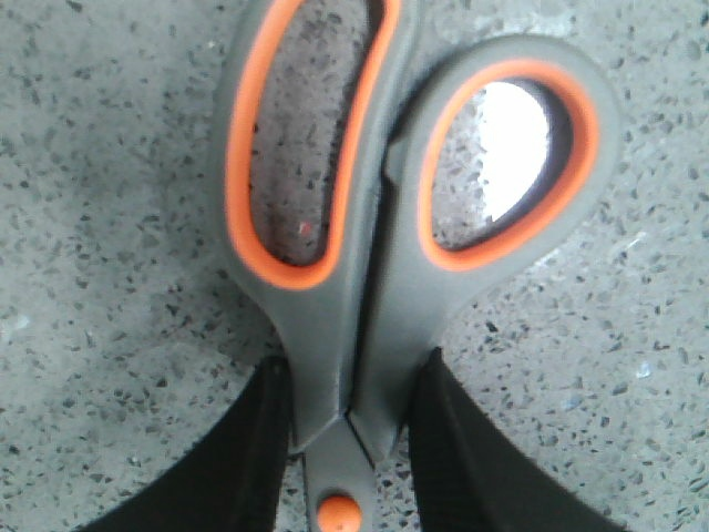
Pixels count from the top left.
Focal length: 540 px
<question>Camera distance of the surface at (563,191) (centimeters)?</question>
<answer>Approximately 11.1 cm.</answer>
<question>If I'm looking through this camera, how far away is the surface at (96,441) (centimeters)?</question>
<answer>13.3 cm or so.</answer>
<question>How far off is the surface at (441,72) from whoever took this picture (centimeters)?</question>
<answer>About 10.8 cm.</answer>
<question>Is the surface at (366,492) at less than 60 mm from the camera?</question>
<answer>No</answer>
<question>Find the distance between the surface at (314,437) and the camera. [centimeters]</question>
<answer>Depth: 11.7 cm.</answer>
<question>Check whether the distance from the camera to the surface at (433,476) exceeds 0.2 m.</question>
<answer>No</answer>
